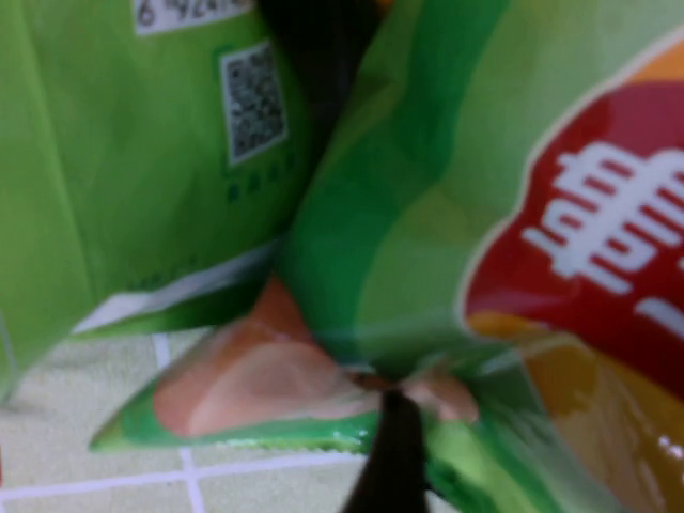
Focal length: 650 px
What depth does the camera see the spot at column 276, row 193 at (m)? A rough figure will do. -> About 0.10 m.
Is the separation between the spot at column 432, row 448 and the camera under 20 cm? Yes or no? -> yes
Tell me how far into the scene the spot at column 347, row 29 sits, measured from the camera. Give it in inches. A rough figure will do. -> Close to 5 in.
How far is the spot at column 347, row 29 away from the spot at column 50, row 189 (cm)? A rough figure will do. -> About 8 cm apart.
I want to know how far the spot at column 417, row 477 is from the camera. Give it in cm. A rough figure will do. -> That's 8 cm.
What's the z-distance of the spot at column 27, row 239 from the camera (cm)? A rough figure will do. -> 7 cm from the camera.
